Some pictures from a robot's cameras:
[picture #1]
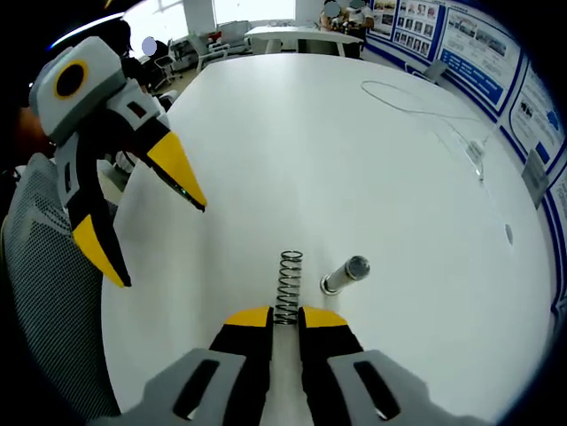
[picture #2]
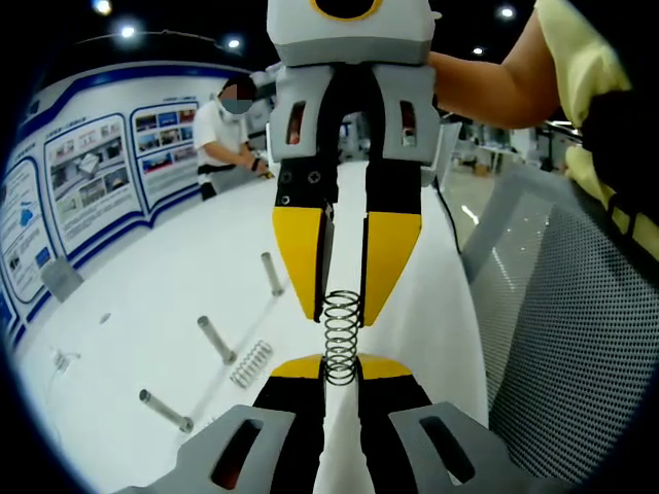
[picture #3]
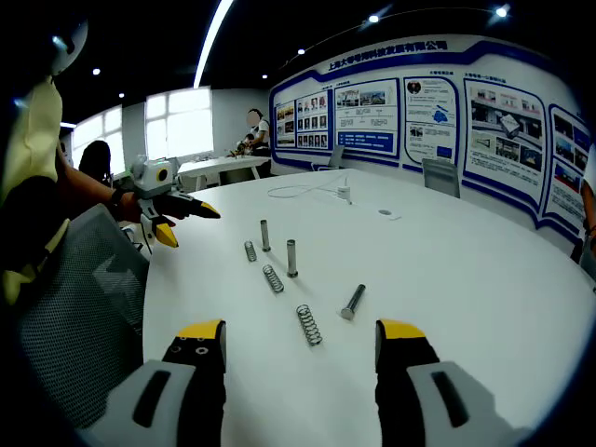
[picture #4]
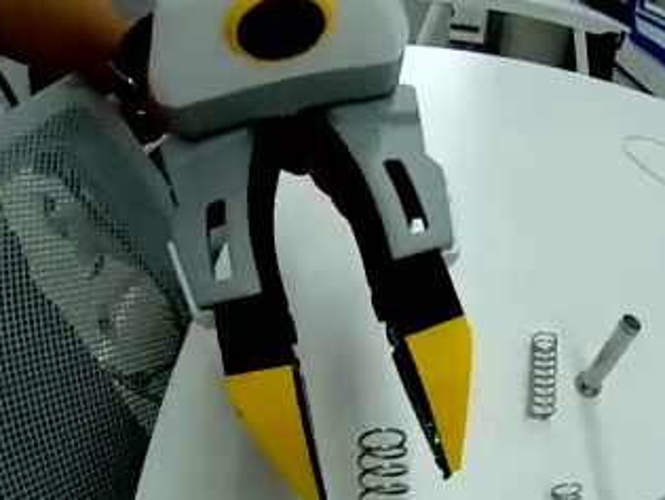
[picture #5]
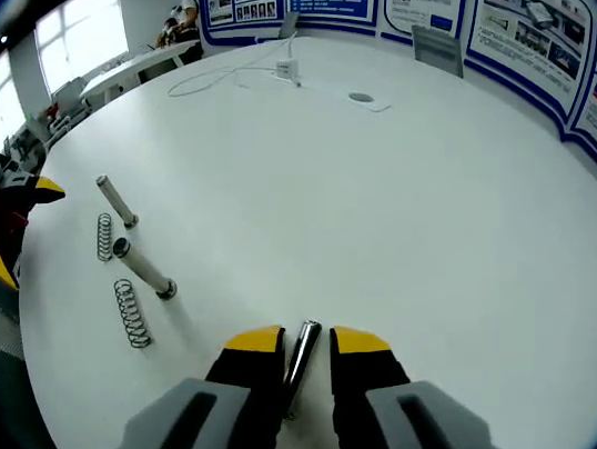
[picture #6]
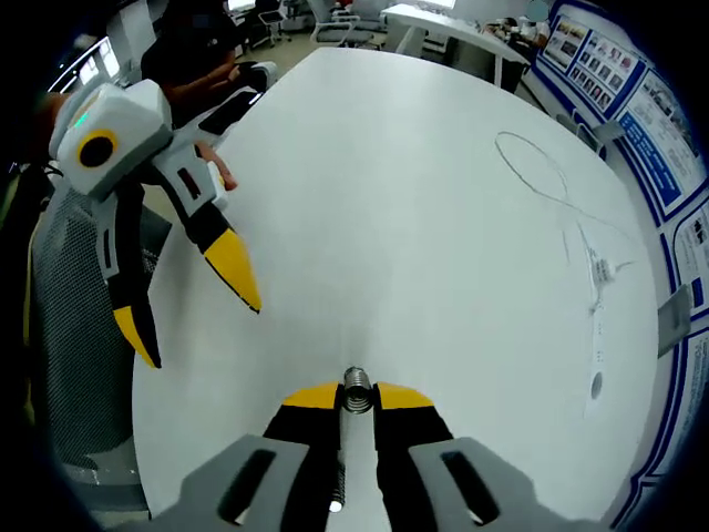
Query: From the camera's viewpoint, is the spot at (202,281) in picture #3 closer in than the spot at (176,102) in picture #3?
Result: Yep
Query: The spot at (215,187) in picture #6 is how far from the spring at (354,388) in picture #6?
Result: 136 mm
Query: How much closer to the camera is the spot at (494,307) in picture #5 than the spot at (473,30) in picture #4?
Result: 3770 mm
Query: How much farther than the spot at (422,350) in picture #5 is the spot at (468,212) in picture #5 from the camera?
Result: 65 mm
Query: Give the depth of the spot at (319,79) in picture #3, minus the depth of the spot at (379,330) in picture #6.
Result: 2507 mm
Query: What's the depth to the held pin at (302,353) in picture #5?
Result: 112 mm
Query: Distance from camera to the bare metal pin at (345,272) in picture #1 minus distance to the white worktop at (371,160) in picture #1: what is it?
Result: -109 mm
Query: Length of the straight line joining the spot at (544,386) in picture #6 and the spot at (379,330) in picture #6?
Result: 203 mm
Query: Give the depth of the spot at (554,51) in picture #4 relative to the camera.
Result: 2224 mm
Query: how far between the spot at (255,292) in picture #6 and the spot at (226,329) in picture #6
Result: 81 mm
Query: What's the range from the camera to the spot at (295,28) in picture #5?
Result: 2040 mm
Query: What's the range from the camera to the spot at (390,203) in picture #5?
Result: 188 mm
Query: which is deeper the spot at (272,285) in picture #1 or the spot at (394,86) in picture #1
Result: The spot at (394,86) in picture #1
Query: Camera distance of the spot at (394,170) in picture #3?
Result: 2198 mm
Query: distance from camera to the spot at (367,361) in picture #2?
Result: 94 mm
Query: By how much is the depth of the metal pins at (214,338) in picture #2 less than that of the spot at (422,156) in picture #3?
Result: 1641 mm
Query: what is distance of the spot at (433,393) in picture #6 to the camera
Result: 173 mm
